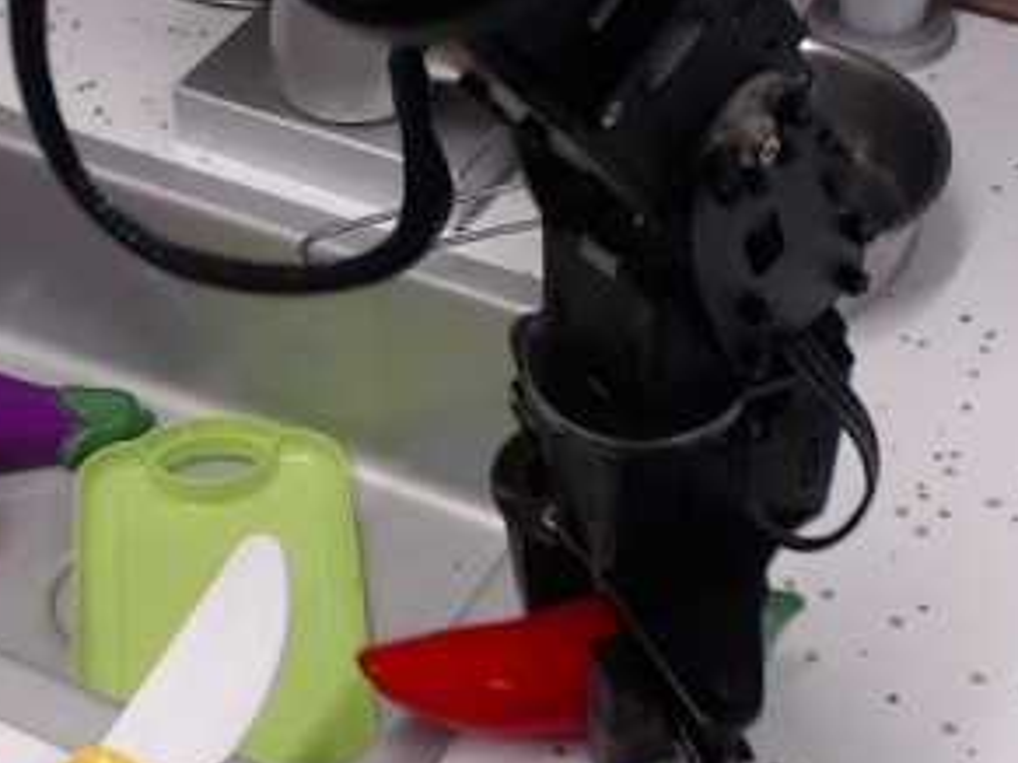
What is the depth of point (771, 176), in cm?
31.1
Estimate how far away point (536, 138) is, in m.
0.34
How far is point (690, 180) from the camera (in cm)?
30.7
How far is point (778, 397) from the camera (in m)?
0.37
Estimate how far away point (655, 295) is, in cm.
33.0
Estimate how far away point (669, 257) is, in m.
0.33
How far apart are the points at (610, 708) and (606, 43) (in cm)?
16.1
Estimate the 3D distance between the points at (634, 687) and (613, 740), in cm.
1.9
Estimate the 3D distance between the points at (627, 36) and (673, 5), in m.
0.007
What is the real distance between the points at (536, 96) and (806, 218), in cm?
7.1
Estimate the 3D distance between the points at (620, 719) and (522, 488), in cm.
5.3
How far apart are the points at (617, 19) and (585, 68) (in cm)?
0.7
